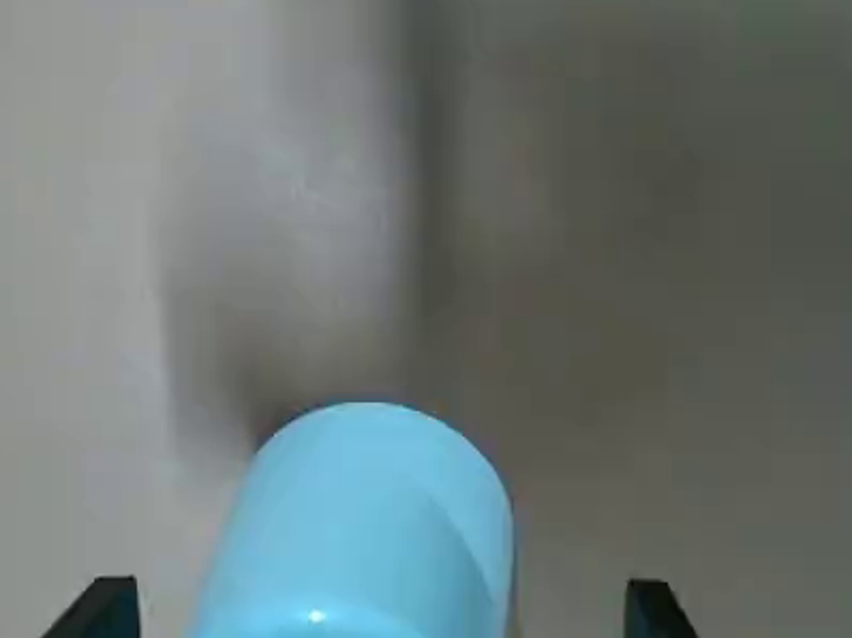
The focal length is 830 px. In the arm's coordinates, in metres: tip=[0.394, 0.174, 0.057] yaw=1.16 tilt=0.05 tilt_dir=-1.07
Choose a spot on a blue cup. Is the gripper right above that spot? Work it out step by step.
Blue cup: at (343, 628)
Spot straight below the gripper: (387, 598)
Offset right in the image ~ -0.005 m
Offset up in the image ~ 0.008 m, after correcting for the viewing angle (in raw pixels, the point is below the landing spot)
Image right, in the arm's axes = (cos(yaw), sin(yaw)) = (cos(1.16), sin(1.16)) = (0.399, 0.917)
Image up, in the arm's axes = (-sin(yaw), cos(yaw)) = (-0.917, 0.399)
Move = offset right * image right + offset up * image up = -0.005 * (0.399, 0.917) + 0.008 * (-0.917, 0.399) = (-0.009, -0.001) m
Goal = tip + move = (0.394, 0.174) + (-0.009, -0.001) = (0.385, 0.173) m
Distance to move = sqrt((-0.009)**2 + (-0.001)**2) = 0.009 m
Lined up (within 0.02 m)? 0.009 < 0.02, so yes
